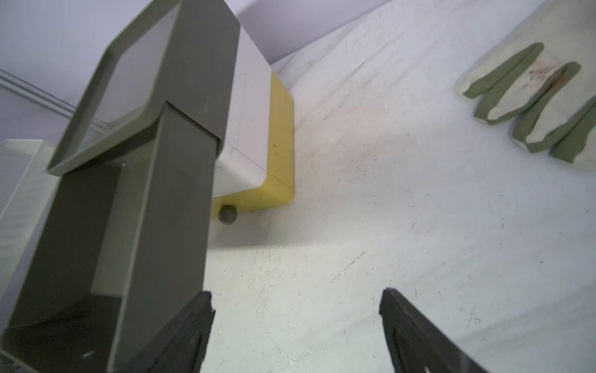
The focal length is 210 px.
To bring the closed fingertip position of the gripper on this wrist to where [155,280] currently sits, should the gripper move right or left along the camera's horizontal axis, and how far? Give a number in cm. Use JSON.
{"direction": "left", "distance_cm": 8.9}

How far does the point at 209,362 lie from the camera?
0.984ft

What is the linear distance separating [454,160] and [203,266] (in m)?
0.278

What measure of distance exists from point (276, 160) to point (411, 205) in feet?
0.589

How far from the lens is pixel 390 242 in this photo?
24.0 centimetres

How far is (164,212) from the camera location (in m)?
0.147

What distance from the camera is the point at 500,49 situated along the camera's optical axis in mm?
242

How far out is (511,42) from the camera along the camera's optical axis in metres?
0.238

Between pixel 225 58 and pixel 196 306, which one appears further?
pixel 225 58

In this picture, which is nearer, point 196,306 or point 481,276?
point 196,306

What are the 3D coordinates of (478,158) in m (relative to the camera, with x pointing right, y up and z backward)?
(0.200, 0.024, -0.227)

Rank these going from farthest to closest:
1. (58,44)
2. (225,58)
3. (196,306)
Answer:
(58,44) > (225,58) > (196,306)

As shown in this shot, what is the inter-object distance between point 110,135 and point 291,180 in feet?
0.706

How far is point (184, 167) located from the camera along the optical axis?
0.168 metres

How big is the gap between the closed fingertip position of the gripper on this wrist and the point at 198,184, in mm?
125

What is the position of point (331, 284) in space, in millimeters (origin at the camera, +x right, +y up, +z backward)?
(46, -116, -256)

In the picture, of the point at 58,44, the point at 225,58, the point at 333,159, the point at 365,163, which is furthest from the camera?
the point at 58,44

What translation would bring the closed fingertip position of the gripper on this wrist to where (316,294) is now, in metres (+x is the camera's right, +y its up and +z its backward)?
(0.027, -0.080, -0.165)

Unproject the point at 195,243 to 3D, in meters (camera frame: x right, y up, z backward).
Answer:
(-0.078, -0.045, -0.165)

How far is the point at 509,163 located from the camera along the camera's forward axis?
0.697ft

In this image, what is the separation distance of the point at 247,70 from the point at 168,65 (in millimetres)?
127

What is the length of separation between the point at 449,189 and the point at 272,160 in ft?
0.700

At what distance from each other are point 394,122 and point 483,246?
16.5 cm

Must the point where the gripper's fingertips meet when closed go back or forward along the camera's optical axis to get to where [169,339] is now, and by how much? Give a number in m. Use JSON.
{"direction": "back", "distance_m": 0.029}

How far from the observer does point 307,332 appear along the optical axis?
0.251 metres

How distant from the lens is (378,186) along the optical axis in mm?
269
